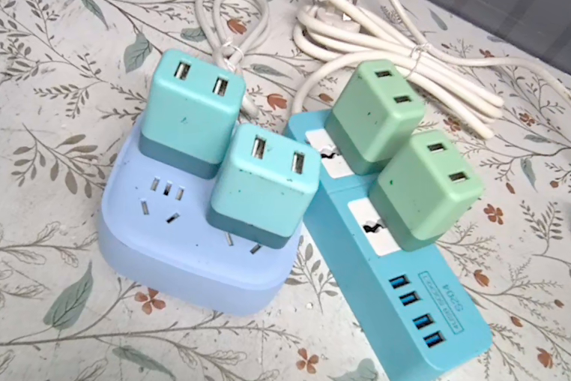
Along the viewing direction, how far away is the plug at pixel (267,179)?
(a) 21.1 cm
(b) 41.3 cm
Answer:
(a) 21.1 cm
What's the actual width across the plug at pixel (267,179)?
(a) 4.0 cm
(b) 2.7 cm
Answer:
(a) 4.0 cm
